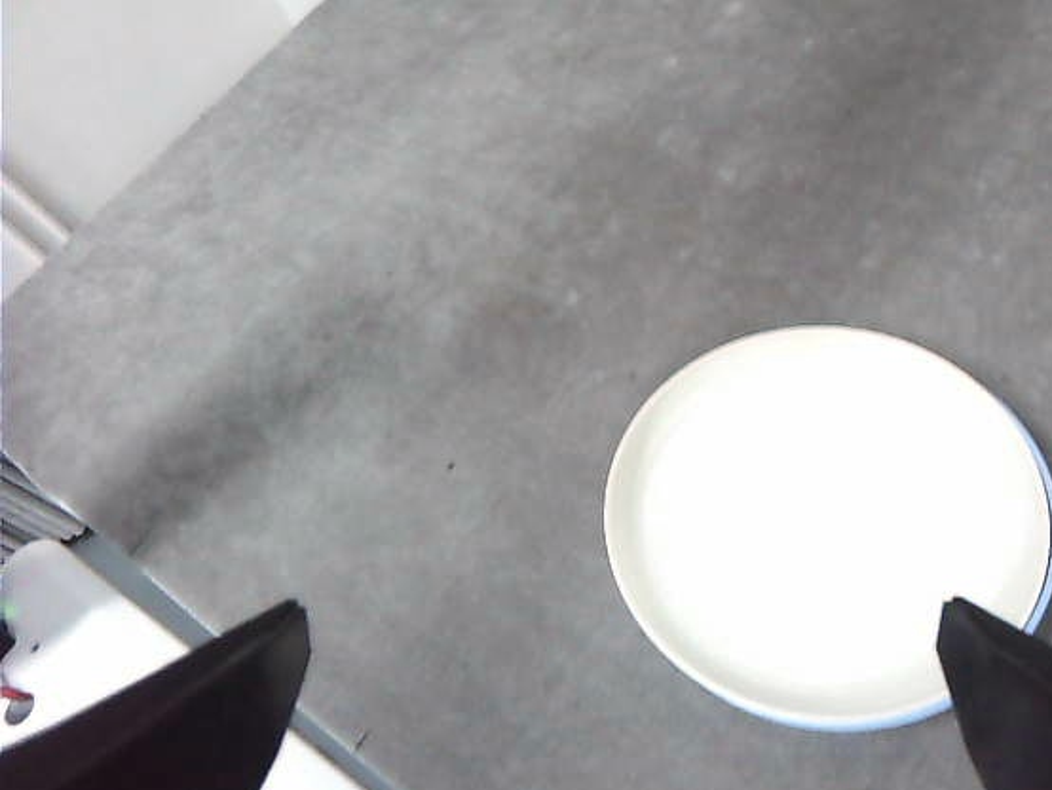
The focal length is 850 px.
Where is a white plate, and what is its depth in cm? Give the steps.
Pixel: (821, 481)
Edge pixels: (684, 669), (974, 379)
Apparent size = √((974 − 684)² + (669 − 379)²) = 410 px
True size ≈ 19.8 cm
Distance = focal length × true size ÷ apparent size = 850 × 19.8 ÷ 410 = 41.0 cm
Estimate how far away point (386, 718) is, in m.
0.43
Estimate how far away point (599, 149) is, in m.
0.61
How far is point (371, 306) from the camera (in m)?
0.59
